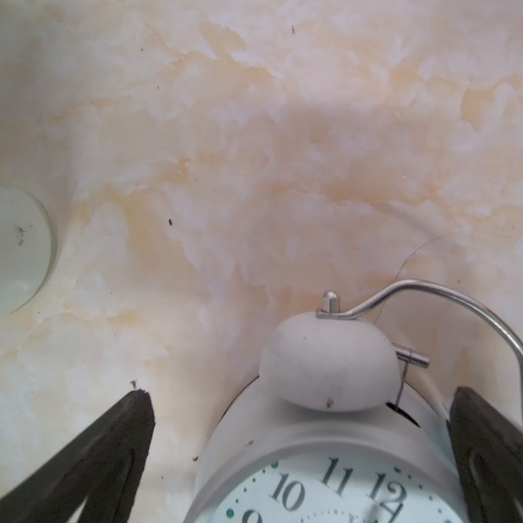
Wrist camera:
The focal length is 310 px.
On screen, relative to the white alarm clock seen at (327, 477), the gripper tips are higher.
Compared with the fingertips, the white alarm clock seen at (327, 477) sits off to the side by 1 cm right.
